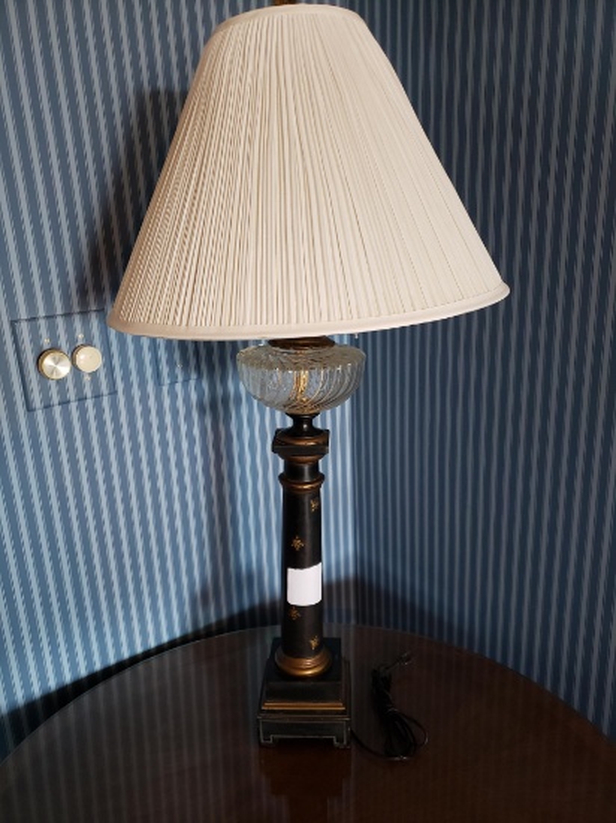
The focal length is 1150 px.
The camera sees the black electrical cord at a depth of 1.4 m.
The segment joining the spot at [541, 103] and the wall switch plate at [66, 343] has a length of 0.7 m.
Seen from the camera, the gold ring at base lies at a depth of 1.4 m.
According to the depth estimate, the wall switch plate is 1.5 m from the camera.
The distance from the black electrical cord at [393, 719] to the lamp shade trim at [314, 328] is 0.6 m.
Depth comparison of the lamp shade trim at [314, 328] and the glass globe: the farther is the glass globe.
